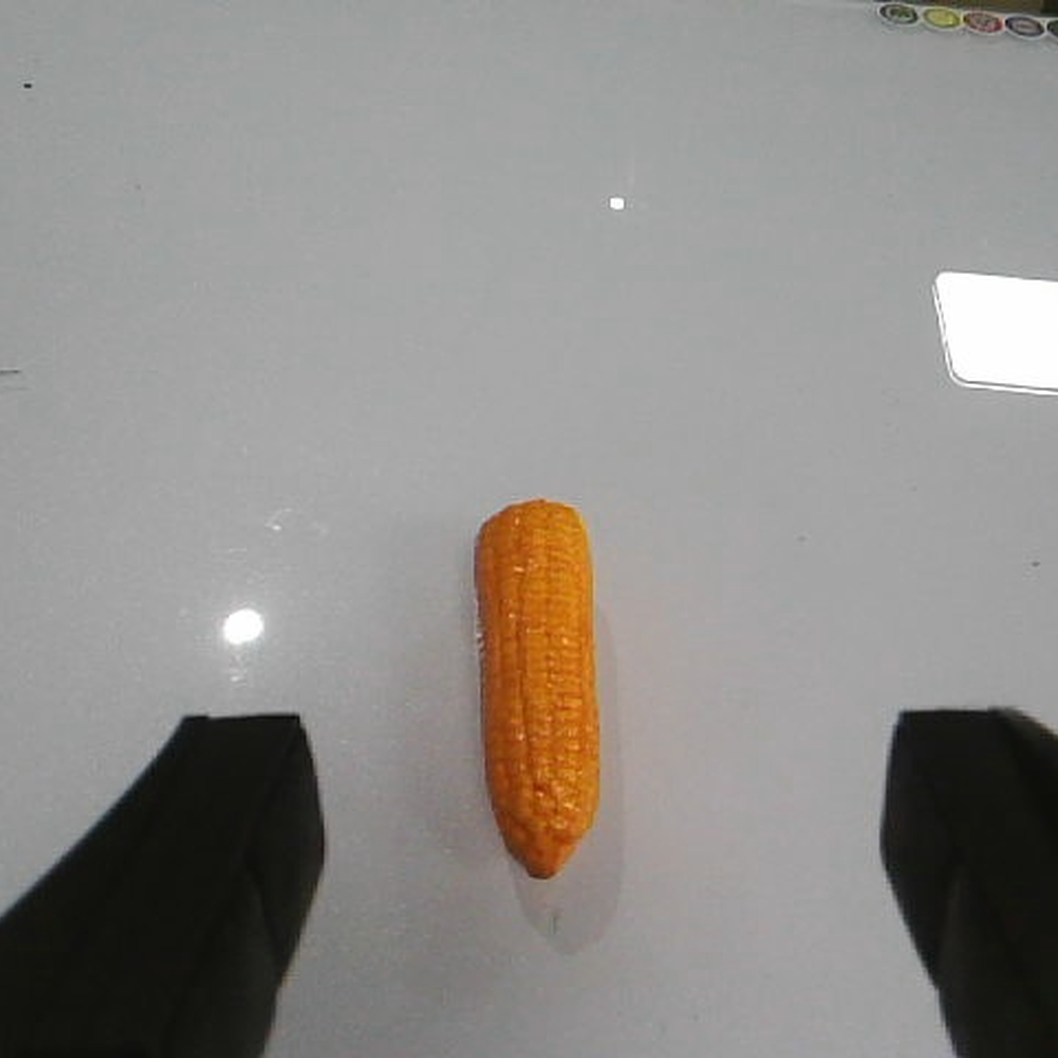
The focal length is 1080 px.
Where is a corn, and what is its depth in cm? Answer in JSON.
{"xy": [530, 556], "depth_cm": 38.7}
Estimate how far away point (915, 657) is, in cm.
42.6
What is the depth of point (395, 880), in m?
0.36
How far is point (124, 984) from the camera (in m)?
0.08
